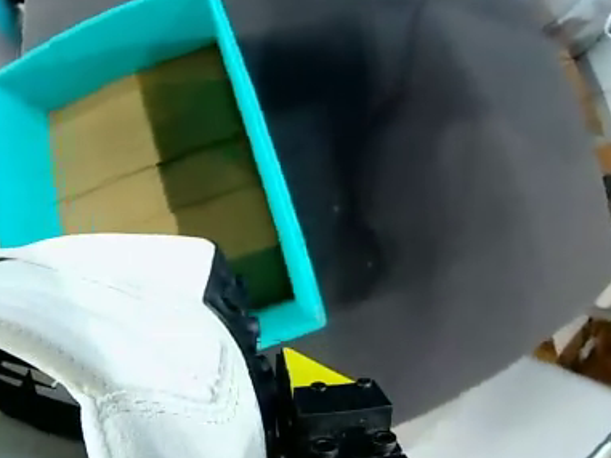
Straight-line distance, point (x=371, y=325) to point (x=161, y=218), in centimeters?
30.0 cm

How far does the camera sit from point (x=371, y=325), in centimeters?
42.5 cm

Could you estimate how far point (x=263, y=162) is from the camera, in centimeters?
32.8 cm

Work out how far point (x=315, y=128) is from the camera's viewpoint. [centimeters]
42.5 cm

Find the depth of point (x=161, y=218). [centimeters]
39.2 cm

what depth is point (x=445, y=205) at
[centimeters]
44.3 cm

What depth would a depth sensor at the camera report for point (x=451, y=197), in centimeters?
44.4 cm

